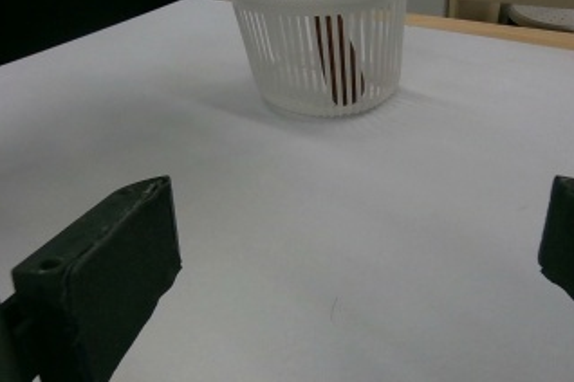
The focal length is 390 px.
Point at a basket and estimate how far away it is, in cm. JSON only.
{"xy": [322, 38], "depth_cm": 26.5}
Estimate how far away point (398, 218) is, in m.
0.219
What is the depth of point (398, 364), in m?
0.157
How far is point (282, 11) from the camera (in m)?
0.256
